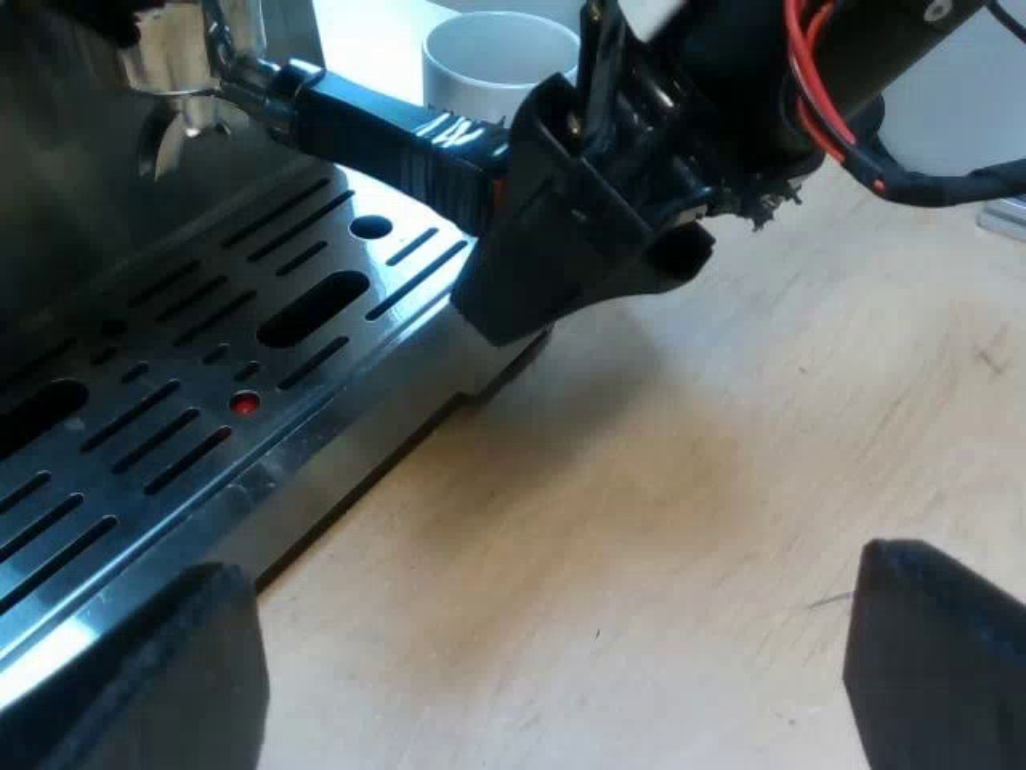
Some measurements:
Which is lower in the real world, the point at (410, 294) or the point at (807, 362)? the point at (807, 362)
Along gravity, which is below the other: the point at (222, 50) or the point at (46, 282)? the point at (46, 282)
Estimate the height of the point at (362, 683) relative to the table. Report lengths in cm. around 0.0 cm
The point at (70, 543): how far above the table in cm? around 5.7 cm
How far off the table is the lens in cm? around 31.1 cm
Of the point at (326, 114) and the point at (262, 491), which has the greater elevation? the point at (326, 114)
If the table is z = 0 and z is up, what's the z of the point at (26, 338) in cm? around 5.7 cm
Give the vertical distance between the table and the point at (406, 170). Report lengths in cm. around 15.3 cm
